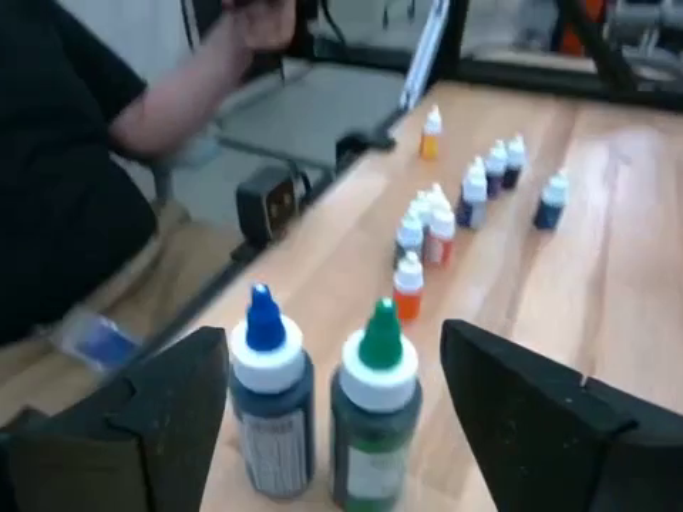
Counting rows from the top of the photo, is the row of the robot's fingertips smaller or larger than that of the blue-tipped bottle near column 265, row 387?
smaller
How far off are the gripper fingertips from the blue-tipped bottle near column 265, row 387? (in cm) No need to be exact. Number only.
7
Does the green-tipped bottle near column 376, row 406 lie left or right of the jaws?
right
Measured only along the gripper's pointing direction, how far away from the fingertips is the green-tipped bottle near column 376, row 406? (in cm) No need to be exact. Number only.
4
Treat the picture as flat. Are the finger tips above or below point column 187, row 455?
above
